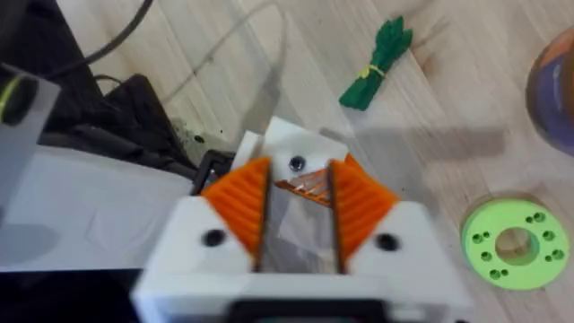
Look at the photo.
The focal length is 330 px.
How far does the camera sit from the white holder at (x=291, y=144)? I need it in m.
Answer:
0.208 m
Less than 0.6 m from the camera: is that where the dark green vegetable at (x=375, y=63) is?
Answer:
Yes
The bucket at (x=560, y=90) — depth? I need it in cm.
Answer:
24.9 cm
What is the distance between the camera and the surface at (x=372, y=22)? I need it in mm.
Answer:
353 mm
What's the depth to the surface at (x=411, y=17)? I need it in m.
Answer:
0.344 m
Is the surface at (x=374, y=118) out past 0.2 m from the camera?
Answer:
Yes
